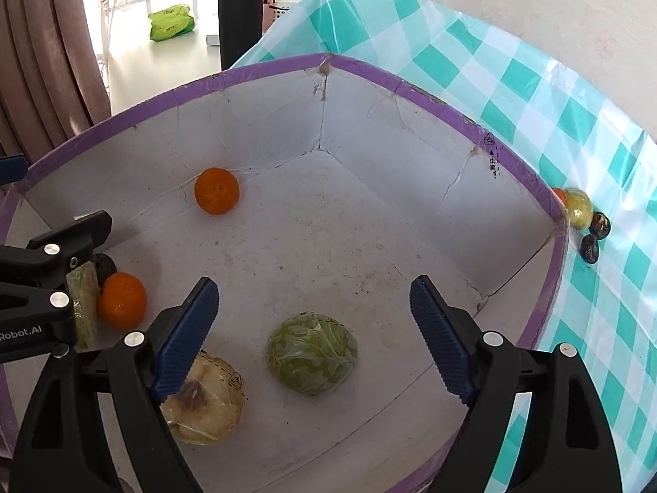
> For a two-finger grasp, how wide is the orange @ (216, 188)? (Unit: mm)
41
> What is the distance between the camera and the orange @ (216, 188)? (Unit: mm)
238
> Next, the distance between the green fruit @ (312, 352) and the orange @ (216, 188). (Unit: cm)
15.6
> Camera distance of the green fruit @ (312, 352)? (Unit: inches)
6.0
